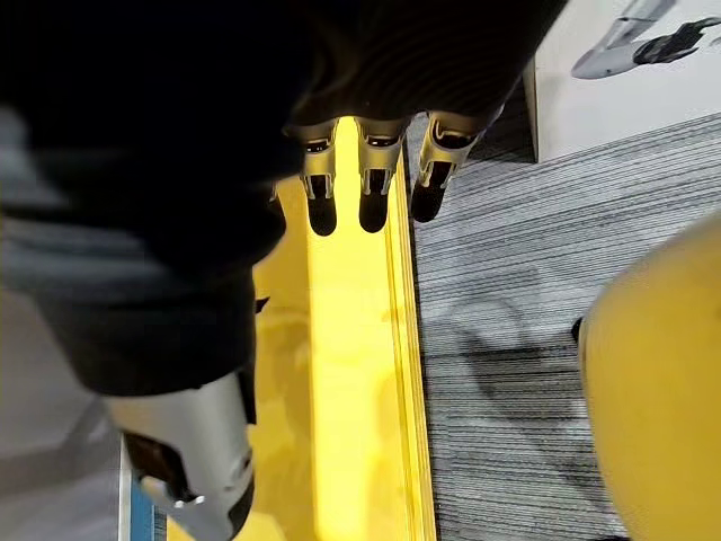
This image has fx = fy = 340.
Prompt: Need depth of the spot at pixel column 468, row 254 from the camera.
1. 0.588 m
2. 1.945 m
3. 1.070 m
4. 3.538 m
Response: 1.

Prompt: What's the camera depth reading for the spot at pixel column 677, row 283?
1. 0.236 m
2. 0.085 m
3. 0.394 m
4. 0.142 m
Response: 4.

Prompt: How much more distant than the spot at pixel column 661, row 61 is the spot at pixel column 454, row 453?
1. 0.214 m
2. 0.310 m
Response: 1.

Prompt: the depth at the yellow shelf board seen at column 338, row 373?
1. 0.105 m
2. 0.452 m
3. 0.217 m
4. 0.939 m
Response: 2.

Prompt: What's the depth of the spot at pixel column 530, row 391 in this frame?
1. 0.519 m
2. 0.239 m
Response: 1.

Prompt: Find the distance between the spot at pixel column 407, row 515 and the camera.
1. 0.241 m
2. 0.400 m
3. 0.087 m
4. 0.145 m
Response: 2.

